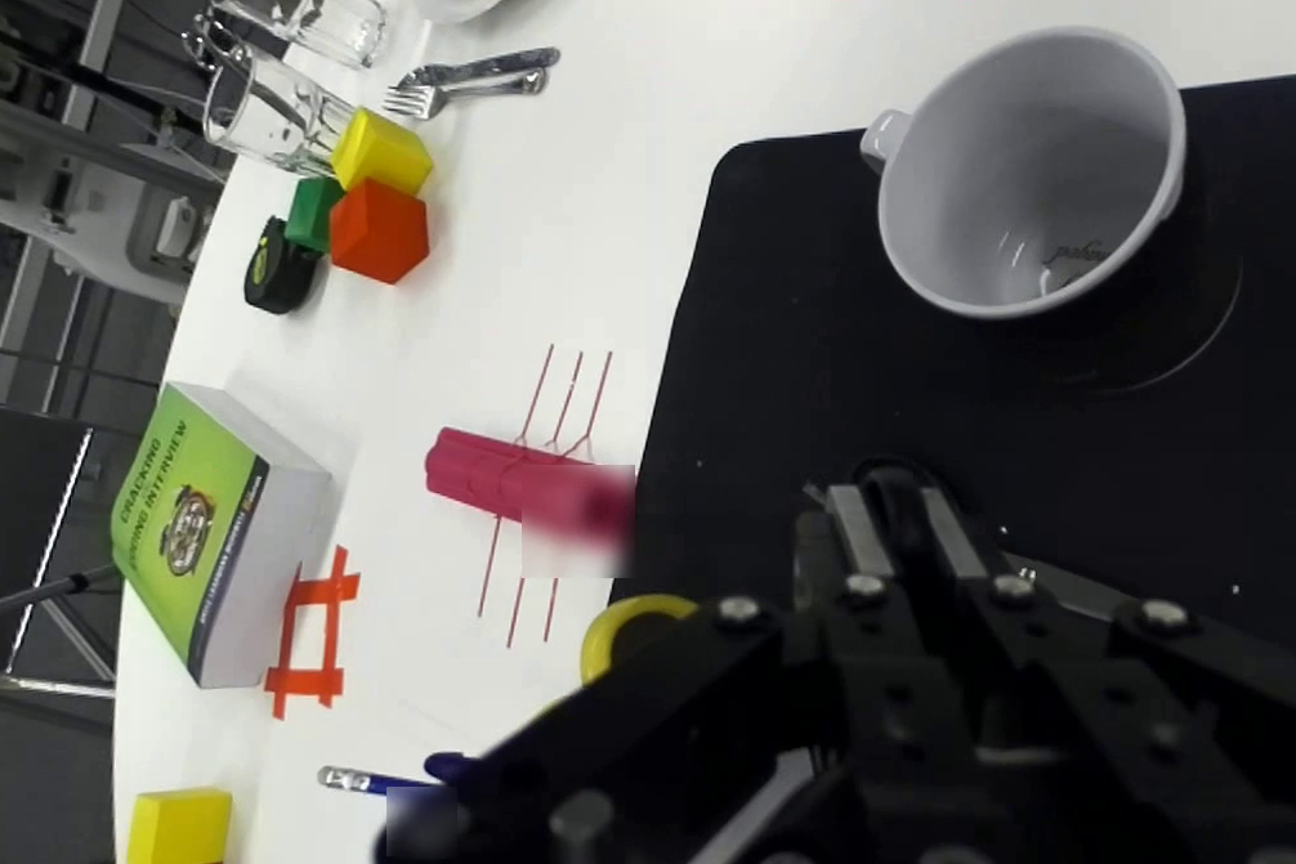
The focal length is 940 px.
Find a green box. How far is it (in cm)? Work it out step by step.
Position in the image: (318, 192)
Endpoints: (304, 246), (323, 177)
Size in pixels = sqrt((323 - 304)^2 + (246 - 177)^2) = 72 px
Actual size ≈ 5.5 cm
Distance from the camera = focal length * actual size / size in pixels = 940 * 5.5 / 72 = 71.8 cm
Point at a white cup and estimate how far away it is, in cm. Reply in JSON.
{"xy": [1033, 160], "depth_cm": 32.5}
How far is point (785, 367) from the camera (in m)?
0.440
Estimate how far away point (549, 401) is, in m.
0.550
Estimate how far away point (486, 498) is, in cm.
53.5
